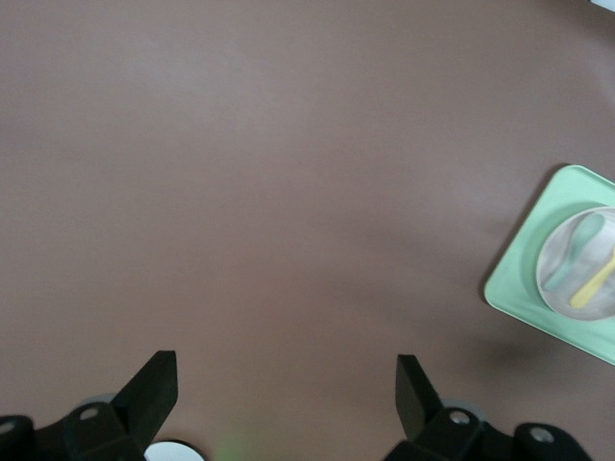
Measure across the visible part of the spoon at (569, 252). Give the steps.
Physical span ≈ 14.7 cm
Opposite edges: (543, 288), (598, 214)
Span in the image = sqrt((598 - 543)^2 + (288 - 214)^2) = 92 px
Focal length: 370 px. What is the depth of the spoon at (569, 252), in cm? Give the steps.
Distance from the camera = focal length * physical span / span in the image = 370 * 14.7 / 92 = 59.1 cm
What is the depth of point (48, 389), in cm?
66.5
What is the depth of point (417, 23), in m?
0.547
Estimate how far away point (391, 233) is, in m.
0.614
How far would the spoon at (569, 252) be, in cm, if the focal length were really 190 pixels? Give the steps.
Distance from the camera = focal length * physical span / span in the image = 190 * 14.7 / 92 = 30.4 cm
